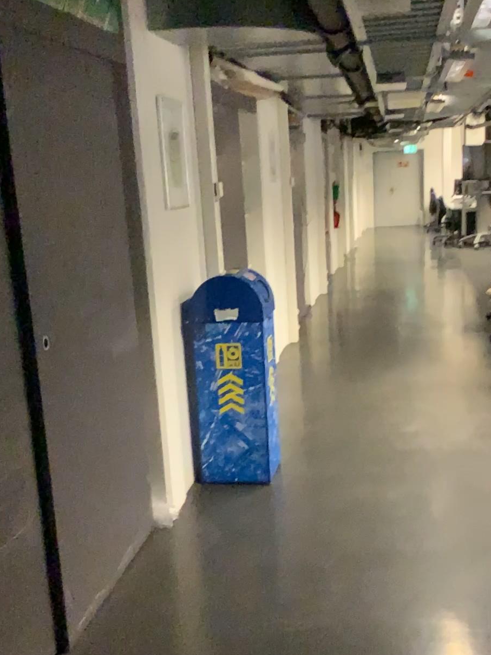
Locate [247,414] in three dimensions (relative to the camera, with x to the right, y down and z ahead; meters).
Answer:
(0.01, 0.44, 4.38)

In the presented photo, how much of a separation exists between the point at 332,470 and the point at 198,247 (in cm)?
140

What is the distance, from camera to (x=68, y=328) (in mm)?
3011

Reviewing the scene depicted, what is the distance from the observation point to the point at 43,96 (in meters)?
2.88

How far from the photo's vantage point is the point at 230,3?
3954mm

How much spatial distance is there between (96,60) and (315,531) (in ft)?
7.02

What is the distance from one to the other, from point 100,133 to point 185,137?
1240 mm

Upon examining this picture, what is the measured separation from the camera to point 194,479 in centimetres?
448

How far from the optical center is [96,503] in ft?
10.7

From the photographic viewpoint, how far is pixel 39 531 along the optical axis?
2.77 m

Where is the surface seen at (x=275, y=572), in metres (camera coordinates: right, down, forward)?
(0.12, 0.98, 3.40)

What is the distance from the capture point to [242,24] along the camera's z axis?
4049 millimetres

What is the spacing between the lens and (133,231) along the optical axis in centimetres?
381

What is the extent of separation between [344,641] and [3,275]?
1.62 metres

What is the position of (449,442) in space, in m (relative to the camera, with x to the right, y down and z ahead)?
(1.16, 0.65, 4.81)

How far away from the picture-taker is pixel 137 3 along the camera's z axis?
11.9 ft
